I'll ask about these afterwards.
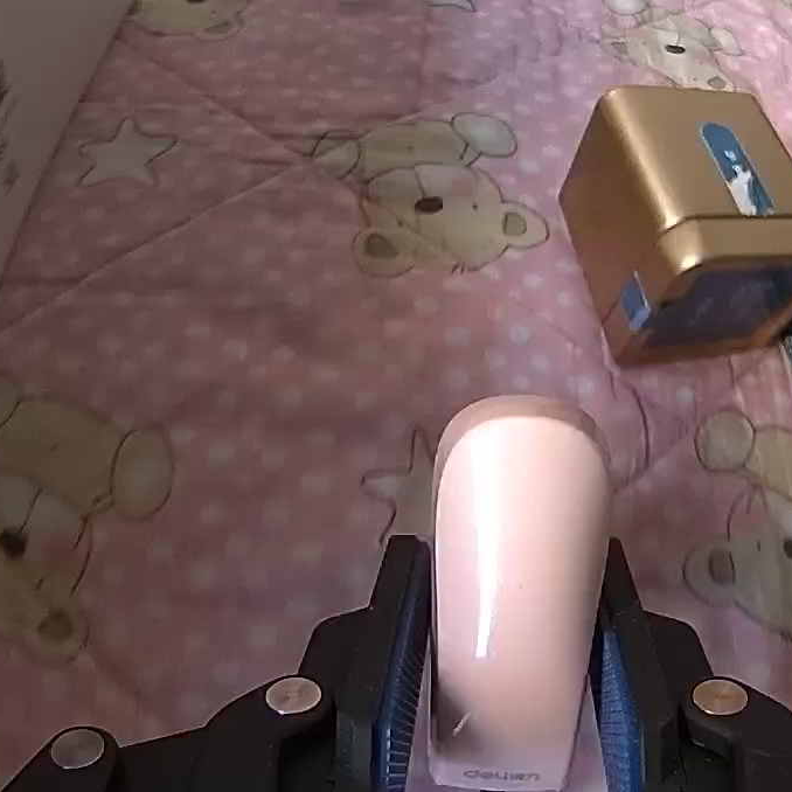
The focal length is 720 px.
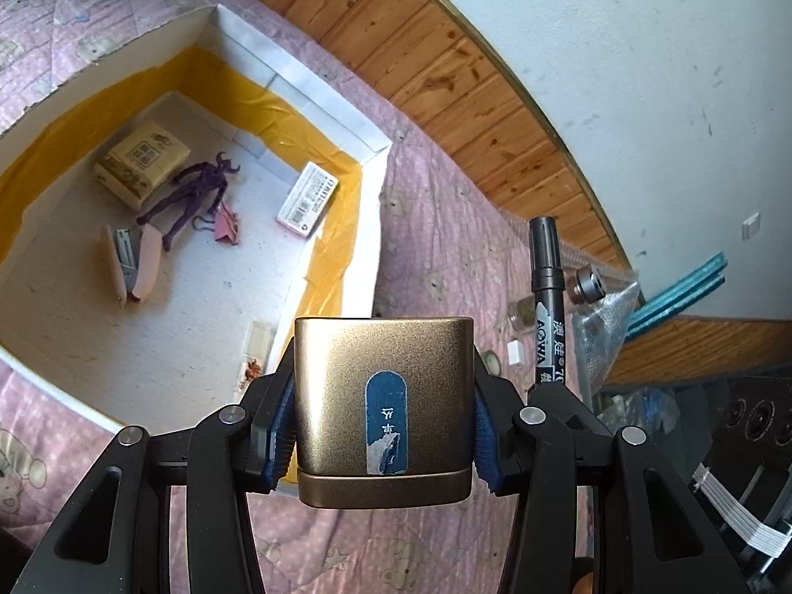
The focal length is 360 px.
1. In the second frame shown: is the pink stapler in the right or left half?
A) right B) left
B
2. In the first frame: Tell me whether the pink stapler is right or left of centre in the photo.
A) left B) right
B
